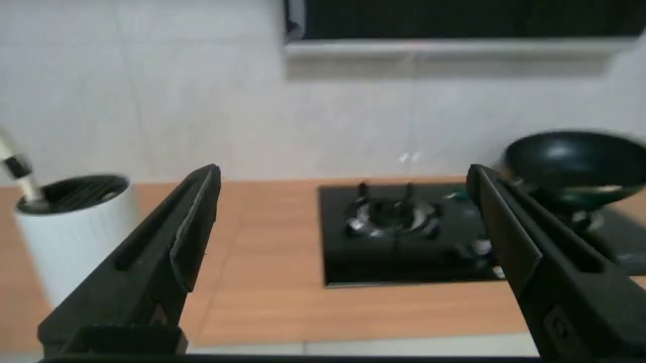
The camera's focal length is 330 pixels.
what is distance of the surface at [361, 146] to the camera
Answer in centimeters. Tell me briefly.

The surface at [361, 146] sits 105.1 centimeters from the camera.

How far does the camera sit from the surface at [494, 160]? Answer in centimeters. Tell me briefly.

Seen from the camera, the surface at [494, 160] lies at a depth of 109.7 centimeters.

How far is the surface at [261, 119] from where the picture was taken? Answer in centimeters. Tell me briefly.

In camera coordinates, the surface at [261, 119] has a depth of 98.9 centimeters.

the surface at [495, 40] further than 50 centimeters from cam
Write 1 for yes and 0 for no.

1

